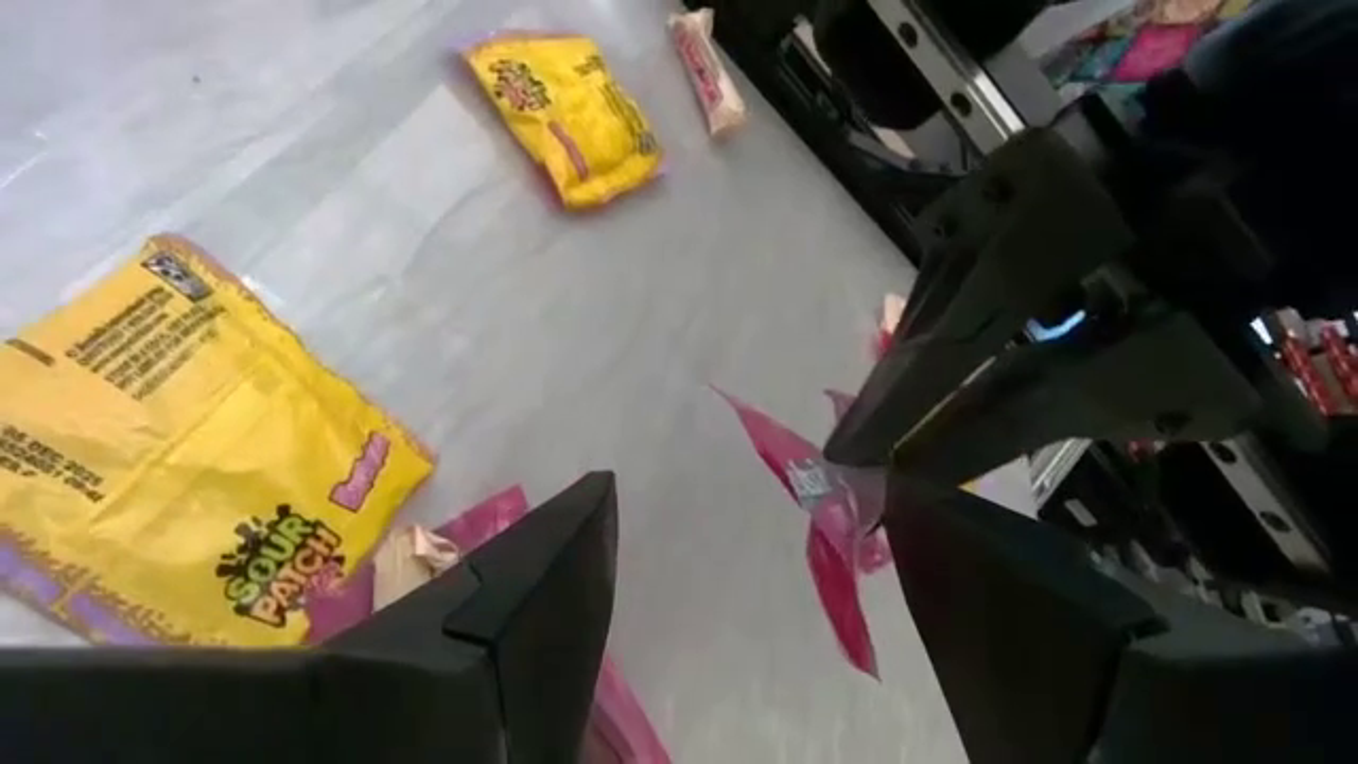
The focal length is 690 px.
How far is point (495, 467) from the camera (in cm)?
20.1
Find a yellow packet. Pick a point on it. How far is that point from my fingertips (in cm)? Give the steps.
Where the fingertips would meet: at (748, 509), depth ≈ 11.0 cm
Yellow packet: at (183, 433), depth ≈ 14.2 cm
Forward = object depth - fingertip depth = 14.2 - 11.0 = 3.2 cm
Right of the fingertips ≈ -11.5 cm
Down from the fingertips ≈ -1.0 cm
Total distance = sqrt(forward^2 + right^2 + down^2) = sqrt(3.2^2 + (-11.5)^2 + (-1.0)^2) = 12.0 cm
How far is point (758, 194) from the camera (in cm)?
37.7
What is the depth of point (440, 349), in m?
0.20
